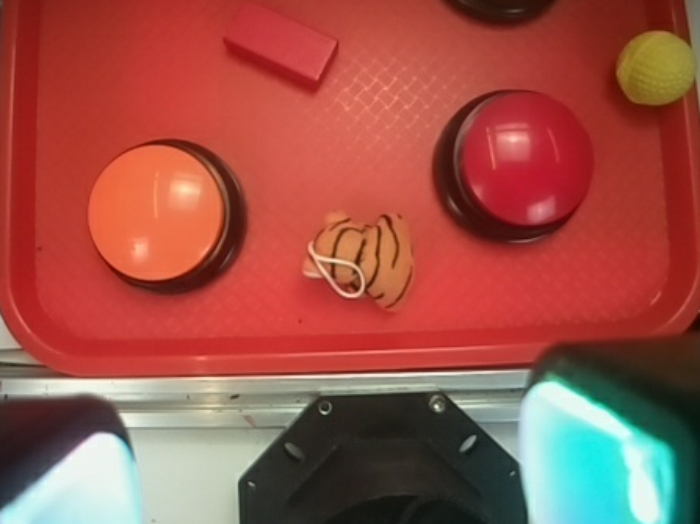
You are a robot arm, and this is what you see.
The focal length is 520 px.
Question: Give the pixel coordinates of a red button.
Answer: [514, 165]

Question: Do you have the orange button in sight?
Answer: yes

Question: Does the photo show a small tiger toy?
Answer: yes

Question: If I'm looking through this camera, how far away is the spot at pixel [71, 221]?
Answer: Around 29.2 cm.

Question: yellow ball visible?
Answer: yes

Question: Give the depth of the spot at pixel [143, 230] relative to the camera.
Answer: The camera is 26.1 cm from the spot at pixel [143, 230].

